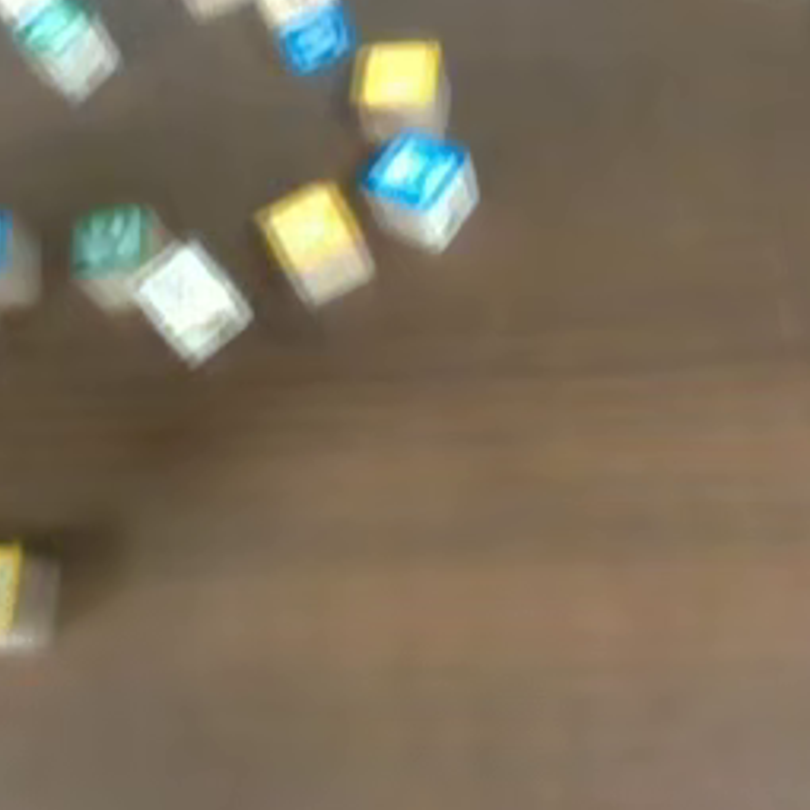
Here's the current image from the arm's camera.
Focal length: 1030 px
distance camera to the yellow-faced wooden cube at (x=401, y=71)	43.6 centimeters
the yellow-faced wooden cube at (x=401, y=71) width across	3.7 centimeters
